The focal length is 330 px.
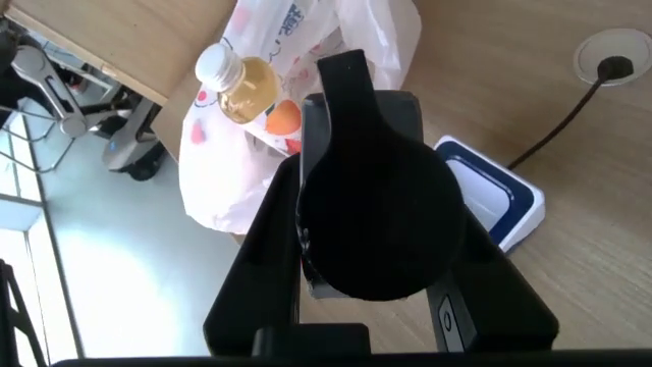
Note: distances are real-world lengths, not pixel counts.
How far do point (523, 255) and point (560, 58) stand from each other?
195 mm

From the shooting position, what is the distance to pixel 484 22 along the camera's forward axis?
1.222 ft

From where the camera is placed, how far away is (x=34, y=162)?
260.7cm

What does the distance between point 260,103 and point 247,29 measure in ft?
0.309

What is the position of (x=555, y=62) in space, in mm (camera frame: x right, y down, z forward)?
(223, -117, 319)

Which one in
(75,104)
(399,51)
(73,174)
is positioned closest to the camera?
(399,51)

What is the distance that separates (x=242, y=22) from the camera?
1.129 feet

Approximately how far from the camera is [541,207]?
23.9cm

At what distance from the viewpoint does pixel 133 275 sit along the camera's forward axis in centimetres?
165.1

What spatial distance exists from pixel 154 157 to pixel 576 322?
1.862 m

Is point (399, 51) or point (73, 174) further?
point (73, 174)

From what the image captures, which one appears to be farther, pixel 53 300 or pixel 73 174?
pixel 73 174

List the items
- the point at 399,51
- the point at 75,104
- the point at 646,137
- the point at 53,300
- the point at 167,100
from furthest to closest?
1. the point at 53,300
2. the point at 75,104
3. the point at 167,100
4. the point at 399,51
5. the point at 646,137

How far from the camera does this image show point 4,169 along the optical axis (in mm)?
2480

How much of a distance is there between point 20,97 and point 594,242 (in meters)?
2.882

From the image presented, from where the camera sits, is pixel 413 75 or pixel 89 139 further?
pixel 89 139

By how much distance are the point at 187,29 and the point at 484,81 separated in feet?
1.756

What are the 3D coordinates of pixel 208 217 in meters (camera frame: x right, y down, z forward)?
(-0.123, 0.037, 0.348)

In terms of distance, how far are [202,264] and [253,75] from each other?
1.333 metres

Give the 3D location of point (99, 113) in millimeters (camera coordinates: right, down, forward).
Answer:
(-1151, -352, 1670)

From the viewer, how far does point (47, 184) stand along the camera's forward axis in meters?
2.476

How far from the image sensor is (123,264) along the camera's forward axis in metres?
1.717

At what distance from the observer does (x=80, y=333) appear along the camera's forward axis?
1691mm
